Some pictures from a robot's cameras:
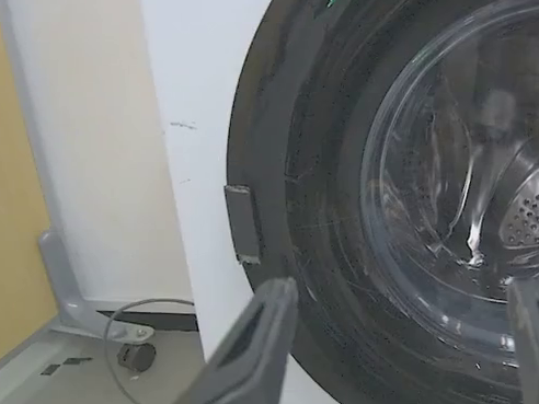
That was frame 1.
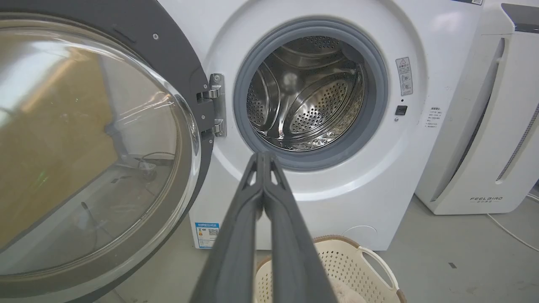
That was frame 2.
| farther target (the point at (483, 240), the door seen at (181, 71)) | the point at (483, 240) |
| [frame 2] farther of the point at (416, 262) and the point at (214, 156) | the point at (416, 262) |
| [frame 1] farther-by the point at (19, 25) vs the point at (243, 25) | 65.0 cm |
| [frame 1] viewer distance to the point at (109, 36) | 101.6 cm |
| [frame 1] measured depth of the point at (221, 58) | 42.0 cm |
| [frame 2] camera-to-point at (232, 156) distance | 50.6 cm |
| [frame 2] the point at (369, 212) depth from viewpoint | 56.1 cm |
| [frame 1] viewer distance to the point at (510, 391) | 41.3 cm |
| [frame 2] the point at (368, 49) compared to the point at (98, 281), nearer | the point at (98, 281) |
